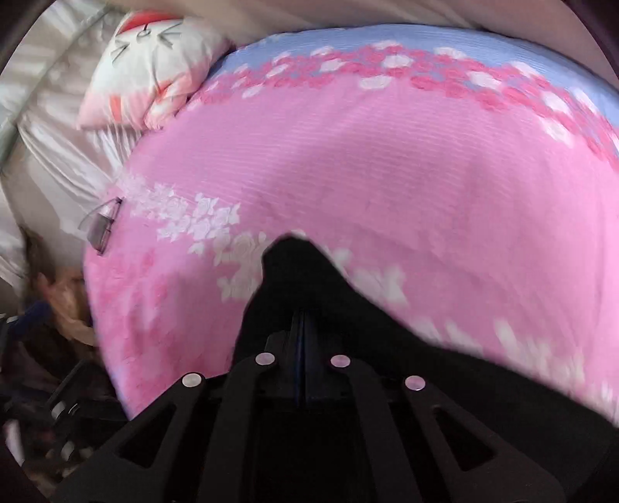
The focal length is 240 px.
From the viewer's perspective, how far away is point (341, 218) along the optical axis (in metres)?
0.188

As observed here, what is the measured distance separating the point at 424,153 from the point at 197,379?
0.718ft

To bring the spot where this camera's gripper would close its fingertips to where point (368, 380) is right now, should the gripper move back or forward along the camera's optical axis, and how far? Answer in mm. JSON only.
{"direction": "back", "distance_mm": 61}

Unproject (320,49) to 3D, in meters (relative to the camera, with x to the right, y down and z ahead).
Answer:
(0.024, -0.373, 0.321)

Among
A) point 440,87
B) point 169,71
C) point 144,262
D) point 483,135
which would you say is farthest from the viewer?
point 169,71

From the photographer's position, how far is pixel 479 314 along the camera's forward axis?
0.397 ft

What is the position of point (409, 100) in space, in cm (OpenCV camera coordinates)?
(11.0, -16.3, 20.2)

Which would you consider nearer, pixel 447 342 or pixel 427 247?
pixel 447 342

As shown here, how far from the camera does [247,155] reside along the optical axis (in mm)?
273

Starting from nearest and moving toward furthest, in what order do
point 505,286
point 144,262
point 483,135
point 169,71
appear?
point 505,286 < point 483,135 < point 144,262 < point 169,71

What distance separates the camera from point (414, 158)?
0.586 ft

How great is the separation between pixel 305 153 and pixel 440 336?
0.205 meters

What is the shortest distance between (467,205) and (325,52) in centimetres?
36.6

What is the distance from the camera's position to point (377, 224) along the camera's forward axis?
17.4cm

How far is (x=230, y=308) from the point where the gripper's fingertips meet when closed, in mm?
102

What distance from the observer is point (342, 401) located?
0.216ft

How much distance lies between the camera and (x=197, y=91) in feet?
1.423

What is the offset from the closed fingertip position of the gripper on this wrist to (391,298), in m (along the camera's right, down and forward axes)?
(0.055, -0.006, 0.022)

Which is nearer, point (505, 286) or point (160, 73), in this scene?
point (505, 286)

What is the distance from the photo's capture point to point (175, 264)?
0.853 ft

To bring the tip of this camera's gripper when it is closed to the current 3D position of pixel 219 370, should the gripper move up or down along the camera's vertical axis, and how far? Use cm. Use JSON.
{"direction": "down", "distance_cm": 6.9}

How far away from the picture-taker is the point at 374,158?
19.5 cm

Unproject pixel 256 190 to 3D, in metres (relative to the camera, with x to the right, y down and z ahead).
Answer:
(-0.054, -0.065, 0.241)

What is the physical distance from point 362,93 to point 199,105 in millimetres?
406

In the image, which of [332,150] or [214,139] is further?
[214,139]

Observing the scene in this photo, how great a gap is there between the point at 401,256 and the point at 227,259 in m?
0.158

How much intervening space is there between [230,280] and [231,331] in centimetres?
4.8
